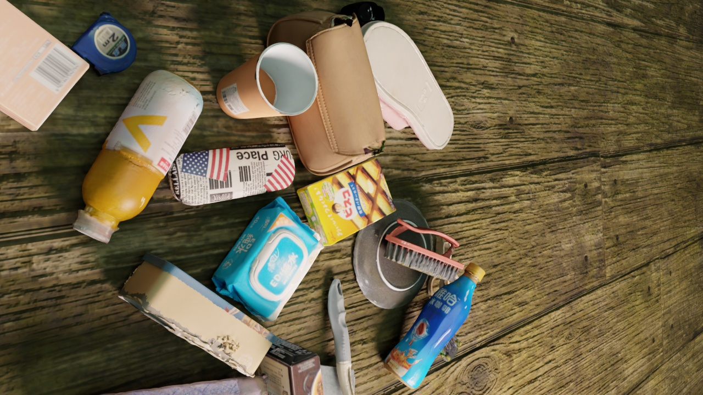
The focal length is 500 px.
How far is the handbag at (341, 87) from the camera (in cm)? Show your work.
Edges: (301, 12), (345, 169)
Actual size ≈ 20.8 cm
Apparent size = √((345 - 301)² + (169 - 12)²) = 163 px
Distance = focal length × actual size / apparent size = 500 × 20.8 / 163 = 63.8 cm
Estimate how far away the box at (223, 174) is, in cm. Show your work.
Edges: (169, 182), (294, 165)
Actual size ≈ 15.6 cm
Apparent size = √((294 - 169)² + (182 - 165)²) = 126 px
Distance = focal length × actual size / apparent size = 500 × 15.6 / 126 = 61.9 cm
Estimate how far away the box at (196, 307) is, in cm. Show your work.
Edges: (132, 273), (263, 359)
Actual size ≈ 17.5 cm
Apparent size = √((263 - 132)² + (359 - 273)²) = 157 px
Distance = focal length × actual size / apparent size = 500 × 17.5 / 157 = 55.7 cm
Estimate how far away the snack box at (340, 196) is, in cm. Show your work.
Edges: (307, 221), (388, 187)
Actual size ≈ 12.6 cm
Apparent size = √((388 - 307)² + (221 - 187)²) = 88 px
Distance = focal length × actual size / apparent size = 500 × 12.6 / 88 = 71.6 cm
